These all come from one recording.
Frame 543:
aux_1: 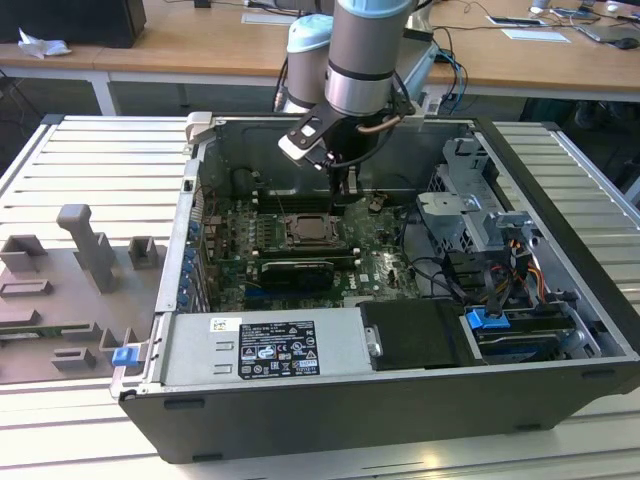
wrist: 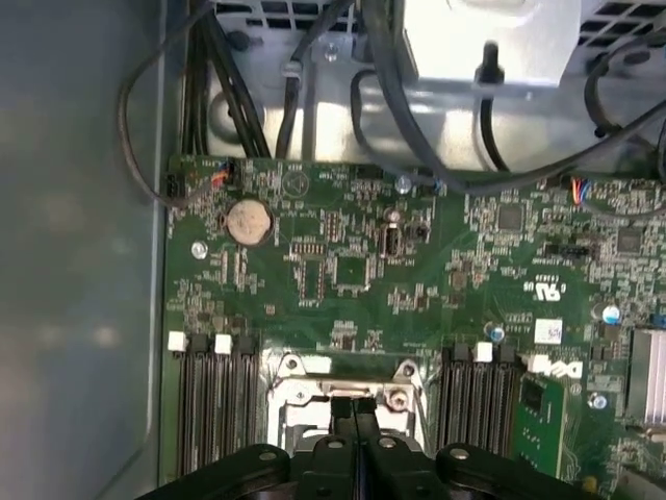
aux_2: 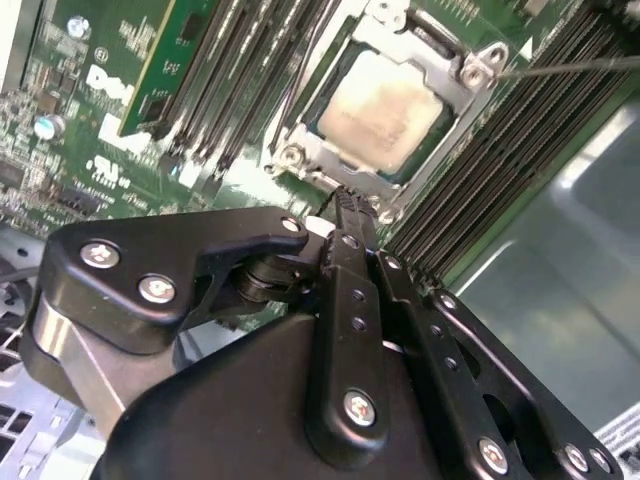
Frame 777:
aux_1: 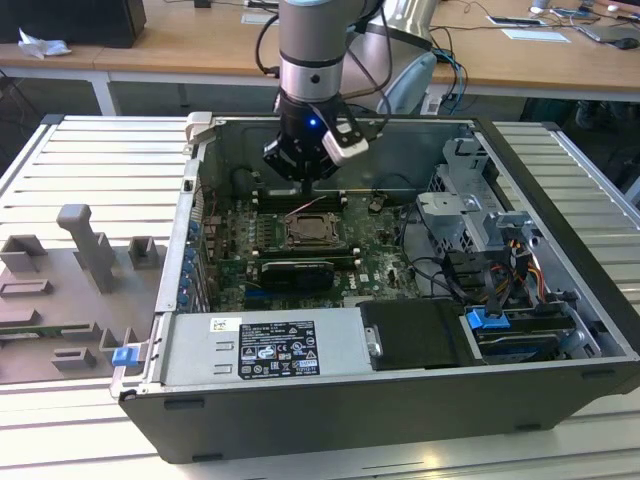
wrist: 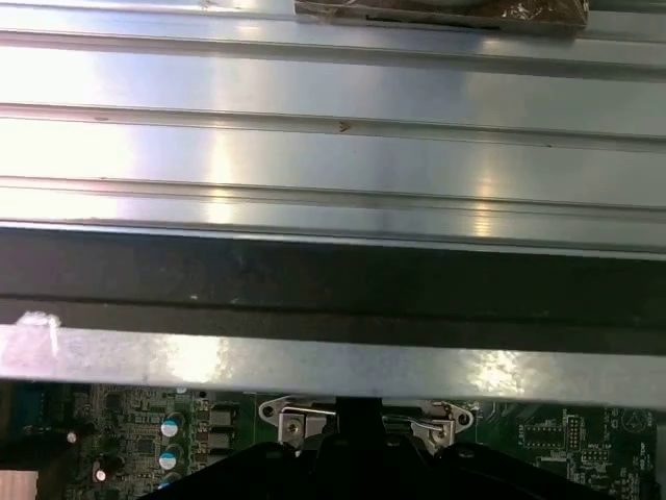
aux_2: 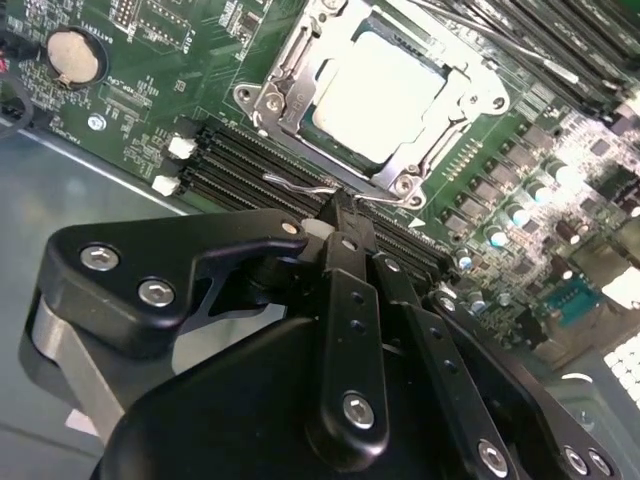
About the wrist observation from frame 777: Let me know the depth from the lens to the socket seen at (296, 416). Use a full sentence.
In camera coordinates, the socket seen at (296, 416) has a depth of 19.3 cm.
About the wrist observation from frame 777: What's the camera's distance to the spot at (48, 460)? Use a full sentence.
The picture puts the spot at (48, 460) at a depth of 17.5 cm.
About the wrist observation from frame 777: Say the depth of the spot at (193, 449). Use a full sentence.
The estimated depth of the spot at (193, 449) from the camera is 19.6 cm.
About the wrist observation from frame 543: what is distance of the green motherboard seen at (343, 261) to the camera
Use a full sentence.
In camera coordinates, the green motherboard seen at (343, 261) has a depth of 19.6 cm.
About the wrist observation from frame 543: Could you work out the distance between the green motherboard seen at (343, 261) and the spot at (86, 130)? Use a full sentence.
The direct distance between the green motherboard seen at (343, 261) and the spot at (86, 130) works out to 11.5 cm.
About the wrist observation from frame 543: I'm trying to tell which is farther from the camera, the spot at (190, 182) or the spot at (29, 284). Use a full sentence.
Between the spot at (190, 182) and the spot at (29, 284), the greater distance from the camera belongs to the spot at (190, 182).
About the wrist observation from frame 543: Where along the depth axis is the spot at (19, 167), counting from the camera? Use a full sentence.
Seen from the camera, the spot at (19, 167) lies at a depth of 10.5 cm.
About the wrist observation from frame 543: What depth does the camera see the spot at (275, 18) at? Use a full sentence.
The spot at (275, 18) has a depth from the camera of 18.6 cm.
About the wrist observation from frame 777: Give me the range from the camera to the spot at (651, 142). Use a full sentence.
The estimated depth of the spot at (651, 142) from the camera is 23.4 cm.
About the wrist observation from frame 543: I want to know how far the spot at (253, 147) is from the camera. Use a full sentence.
The depth of the spot at (253, 147) is 20.2 cm.
